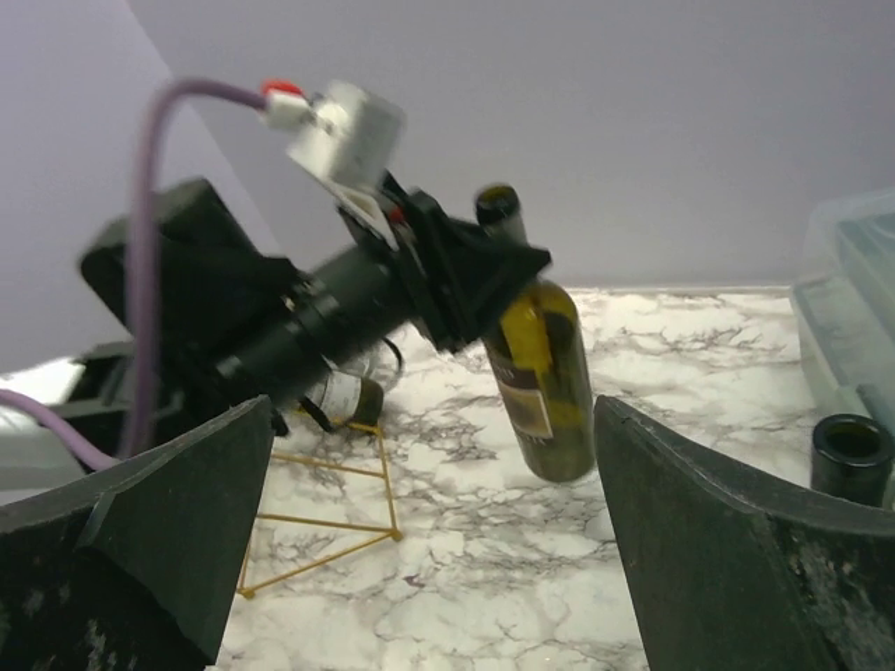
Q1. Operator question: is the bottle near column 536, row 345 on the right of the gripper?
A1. yes

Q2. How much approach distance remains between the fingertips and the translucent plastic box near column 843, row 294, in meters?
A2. 0.232 m more.

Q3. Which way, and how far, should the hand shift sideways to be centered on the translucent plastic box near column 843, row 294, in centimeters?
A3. Should be 32.9 cm to the right.

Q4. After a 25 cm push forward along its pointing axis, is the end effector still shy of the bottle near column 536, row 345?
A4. no

